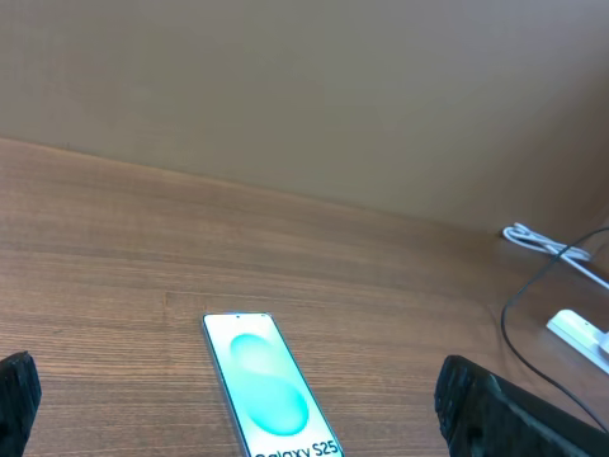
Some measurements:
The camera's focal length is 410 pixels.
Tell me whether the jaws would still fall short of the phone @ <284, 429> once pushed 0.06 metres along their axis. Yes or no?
Yes.
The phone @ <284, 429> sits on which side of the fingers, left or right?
right
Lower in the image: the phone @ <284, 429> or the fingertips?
The phone @ <284, 429>.
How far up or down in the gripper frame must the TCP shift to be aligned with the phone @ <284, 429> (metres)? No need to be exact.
down: 0.18
